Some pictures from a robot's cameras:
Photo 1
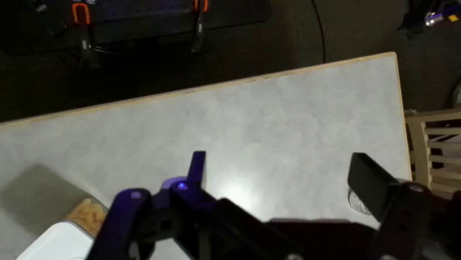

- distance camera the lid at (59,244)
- Roughly 0.40 meters.
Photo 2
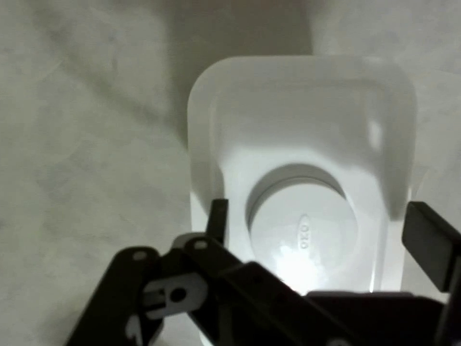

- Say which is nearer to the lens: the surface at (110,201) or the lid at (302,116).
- The lid at (302,116) is closer to the camera.
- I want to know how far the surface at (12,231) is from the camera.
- Approximately 0.36 meters.
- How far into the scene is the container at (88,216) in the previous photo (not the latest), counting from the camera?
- The camera is 0.54 meters from the container at (88,216) in the previous photo (not the latest).
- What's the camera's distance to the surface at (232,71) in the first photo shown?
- About 1.41 meters from the camera.
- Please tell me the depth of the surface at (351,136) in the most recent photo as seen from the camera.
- Its depth is about 0.16 meters.
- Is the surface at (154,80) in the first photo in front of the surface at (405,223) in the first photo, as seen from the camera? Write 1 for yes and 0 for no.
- 0
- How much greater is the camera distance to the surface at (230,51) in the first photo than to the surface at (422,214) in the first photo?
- That's about 1.30 meters.
